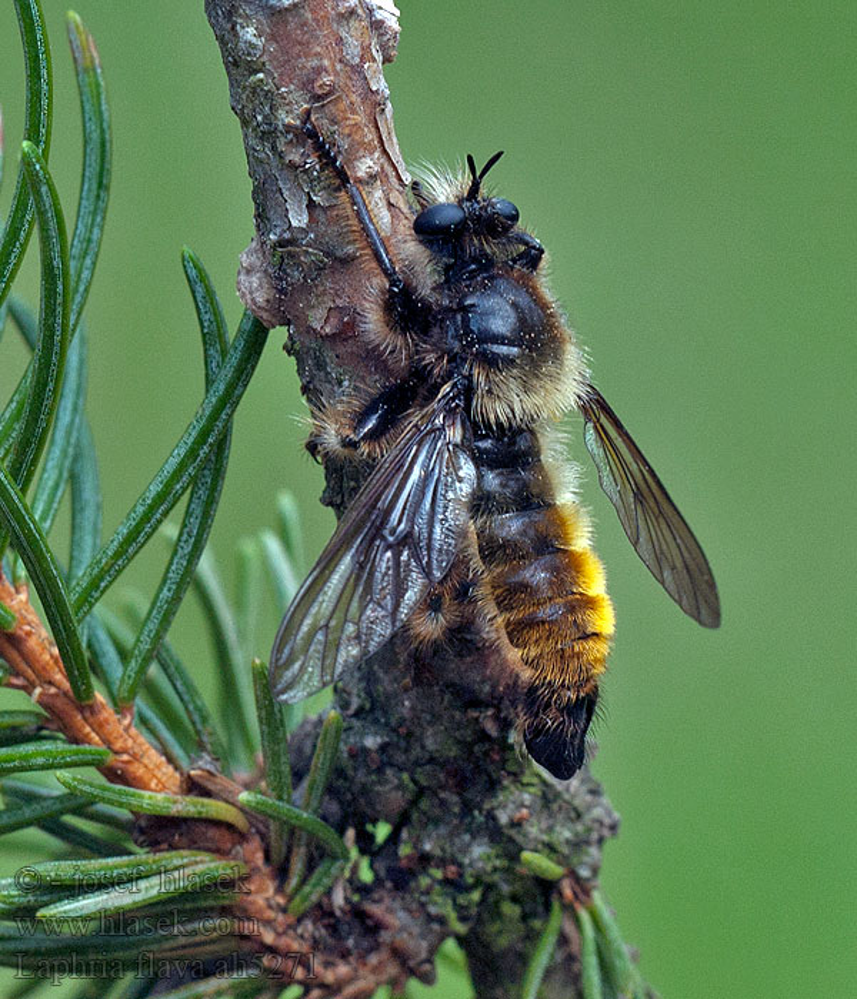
1. How big is the robber fly along its longest side? A rough figure will do.
2 centimetres.
